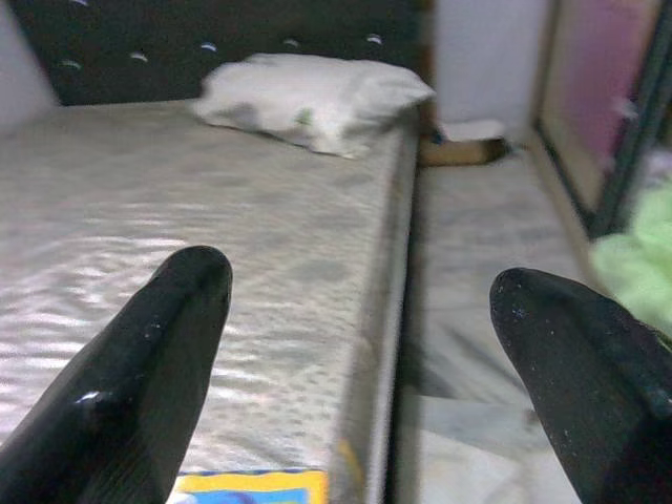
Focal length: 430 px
Input: What's the depth of the point at [289, 412] in this frame?
Output: The point at [289, 412] sits about 0.475 metres away.
Input: Which object, the point at [405, 184] or the point at [198, 475], has more distance to the camera?
Output: The point at [405, 184] is further away.
Input: Which is further off, the point at [568, 369] or the point at [650, 223]?
Output: The point at [650, 223] is farther.
Input: Report the point-to-point distance between the point at [252, 180] and the point at [524, 372].
Output: roughly 0.900 metres
Input: In terms of distance from the camera, by what margin does the point at [252, 180] exceed the point at [524, 372]?
Output: I'd say 0.850 metres.
